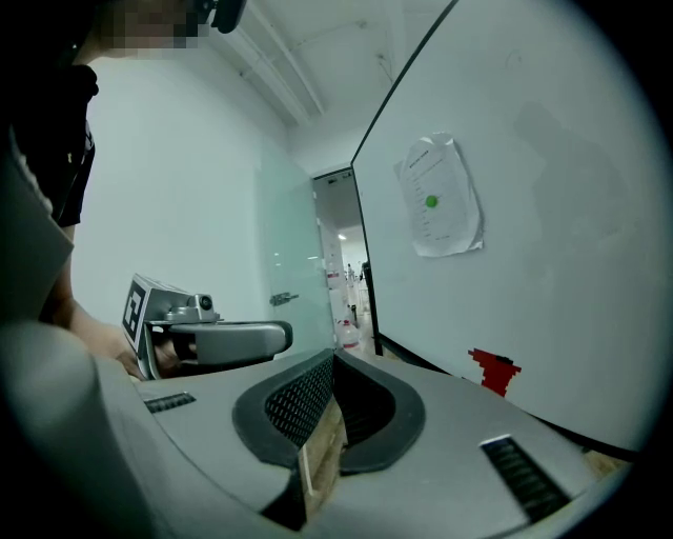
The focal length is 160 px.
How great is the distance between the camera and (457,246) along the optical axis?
0.967ft

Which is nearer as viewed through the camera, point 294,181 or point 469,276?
point 469,276

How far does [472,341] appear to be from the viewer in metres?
0.268

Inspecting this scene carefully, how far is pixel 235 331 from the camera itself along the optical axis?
9.6 centimetres

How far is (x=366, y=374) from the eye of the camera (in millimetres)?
72

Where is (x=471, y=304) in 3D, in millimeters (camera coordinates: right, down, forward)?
(285, 78, 273)

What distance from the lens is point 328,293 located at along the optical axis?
5.896 ft

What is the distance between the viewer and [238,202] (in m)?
1.098

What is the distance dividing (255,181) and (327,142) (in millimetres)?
1243

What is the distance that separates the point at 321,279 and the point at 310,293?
267mm

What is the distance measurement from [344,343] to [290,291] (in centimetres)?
98.0

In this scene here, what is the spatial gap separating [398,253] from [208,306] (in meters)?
0.516

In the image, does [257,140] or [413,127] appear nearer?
[413,127]

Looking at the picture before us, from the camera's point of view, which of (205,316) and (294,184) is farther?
(294,184)

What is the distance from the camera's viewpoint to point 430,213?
0.356 metres

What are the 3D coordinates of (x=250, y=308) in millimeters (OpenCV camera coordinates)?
(-630, 301, 1064)

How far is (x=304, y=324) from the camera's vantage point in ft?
4.208

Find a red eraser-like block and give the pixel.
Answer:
(493, 371)
